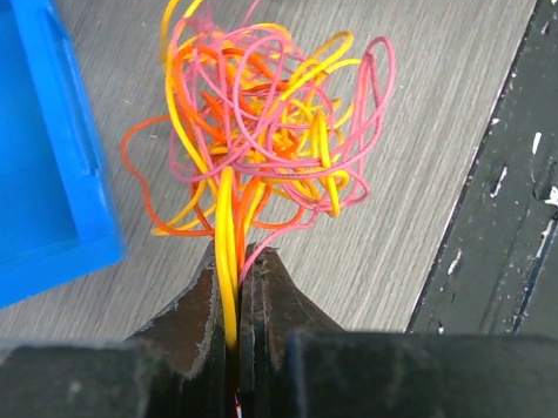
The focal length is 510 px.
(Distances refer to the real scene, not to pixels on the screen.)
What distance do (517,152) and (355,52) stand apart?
115 mm

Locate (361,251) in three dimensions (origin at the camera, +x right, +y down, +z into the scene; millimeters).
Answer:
(46, 24, 293)

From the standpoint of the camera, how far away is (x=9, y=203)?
10.04 inches

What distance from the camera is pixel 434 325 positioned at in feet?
0.990

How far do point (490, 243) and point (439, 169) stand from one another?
0.176 ft

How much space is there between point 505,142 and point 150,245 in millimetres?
216

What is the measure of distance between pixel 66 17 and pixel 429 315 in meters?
0.262

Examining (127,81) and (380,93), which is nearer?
(127,81)

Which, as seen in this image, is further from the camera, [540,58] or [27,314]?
[540,58]

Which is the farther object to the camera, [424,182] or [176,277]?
[424,182]

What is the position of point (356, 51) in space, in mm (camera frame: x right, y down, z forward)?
(44, -91, 290)

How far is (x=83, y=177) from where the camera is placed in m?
0.212

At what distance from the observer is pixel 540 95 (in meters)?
0.311

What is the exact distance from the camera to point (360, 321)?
0.294m

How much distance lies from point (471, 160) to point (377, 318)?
10.8cm

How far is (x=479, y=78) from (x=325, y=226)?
0.421ft

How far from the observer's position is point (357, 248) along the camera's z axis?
29.3 centimetres

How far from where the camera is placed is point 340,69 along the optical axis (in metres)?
0.289

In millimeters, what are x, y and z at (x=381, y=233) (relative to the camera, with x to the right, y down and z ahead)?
(58, 14, 295)

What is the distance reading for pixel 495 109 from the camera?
0.307 meters

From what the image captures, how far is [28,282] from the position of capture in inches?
6.72
